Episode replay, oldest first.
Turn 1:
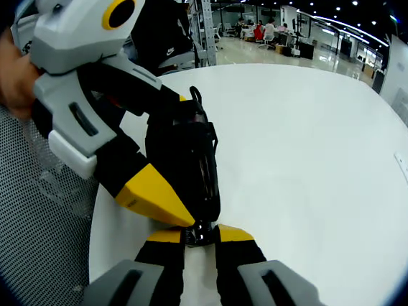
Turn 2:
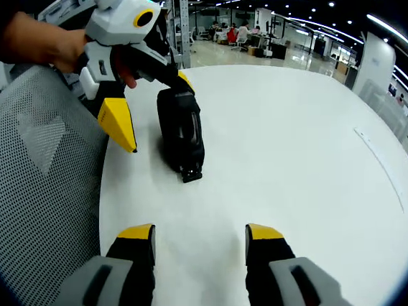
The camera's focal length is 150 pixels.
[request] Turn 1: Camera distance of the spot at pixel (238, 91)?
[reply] About 28.0 centimetres from the camera.
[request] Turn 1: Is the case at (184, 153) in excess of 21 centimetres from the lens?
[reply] Nope
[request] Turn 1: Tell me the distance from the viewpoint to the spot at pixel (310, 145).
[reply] Maybe 17.3 centimetres.
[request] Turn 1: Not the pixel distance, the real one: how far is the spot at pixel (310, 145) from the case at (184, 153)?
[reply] 17.9 centimetres or so.
